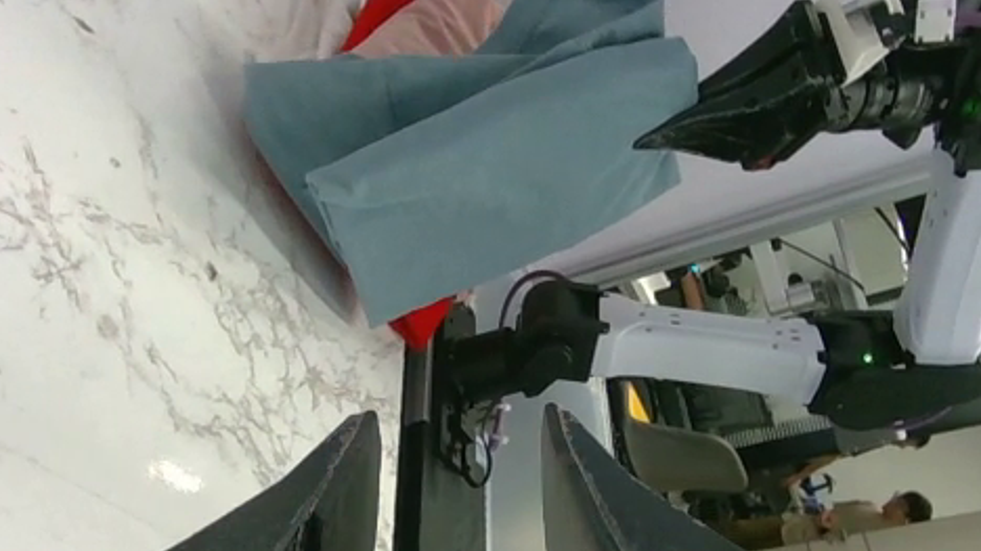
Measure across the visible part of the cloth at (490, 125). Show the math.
Actual size ~ 27.4 cm
Edges: (297, 201), (687, 48)
Size in pixels = sqrt((687 - 297)**2 + (201 - 48)**2) = 419 px
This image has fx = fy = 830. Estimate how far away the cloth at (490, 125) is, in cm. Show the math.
Depth = focal length * actual size / size in pixels = 830 * 27.4 / 419 = 54.3 cm
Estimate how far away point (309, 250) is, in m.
0.606
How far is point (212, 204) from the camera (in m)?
0.513
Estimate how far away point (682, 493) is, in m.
3.010
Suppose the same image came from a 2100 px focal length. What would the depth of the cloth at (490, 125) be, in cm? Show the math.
Depth = focal length * actual size / size in pixels = 2100 * 27.4 / 419 = 137.3 cm
